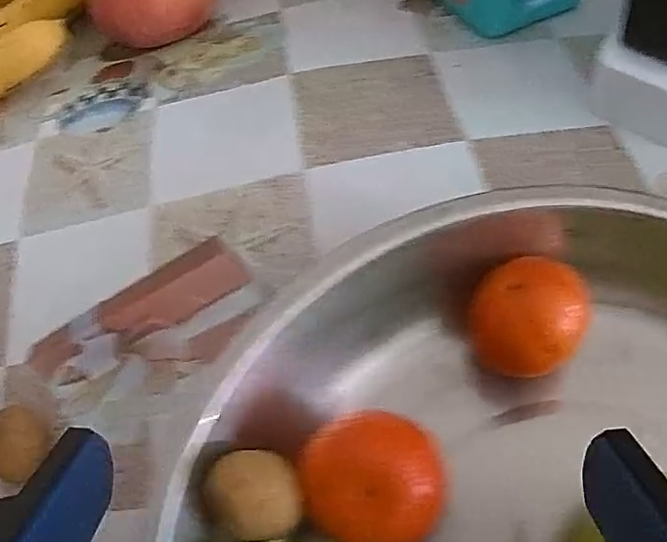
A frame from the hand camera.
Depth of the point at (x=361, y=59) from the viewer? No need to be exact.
approximately 27 cm

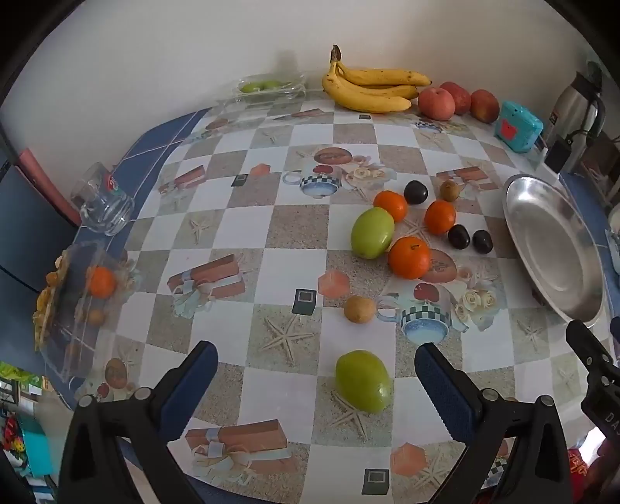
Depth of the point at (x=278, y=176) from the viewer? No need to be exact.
approximately 30 cm

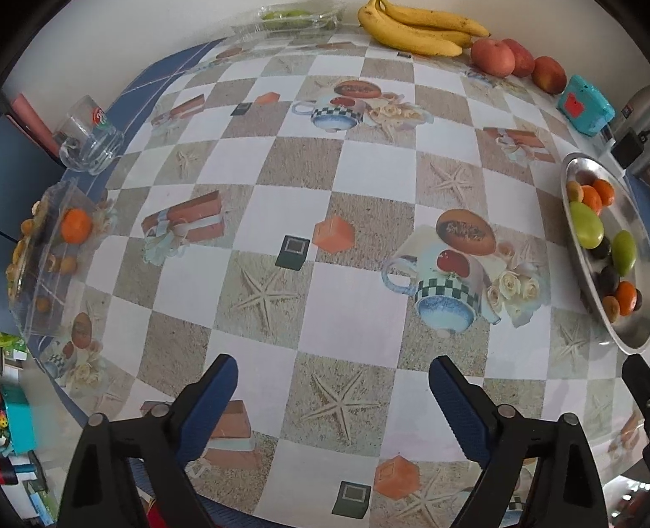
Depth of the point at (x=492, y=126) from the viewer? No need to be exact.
approximately 22 cm

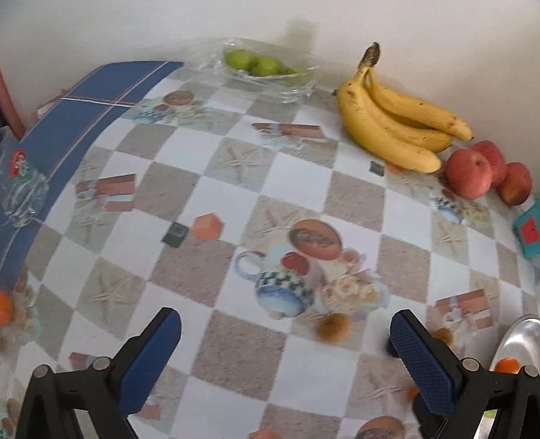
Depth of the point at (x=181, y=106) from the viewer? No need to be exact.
approximately 33 cm

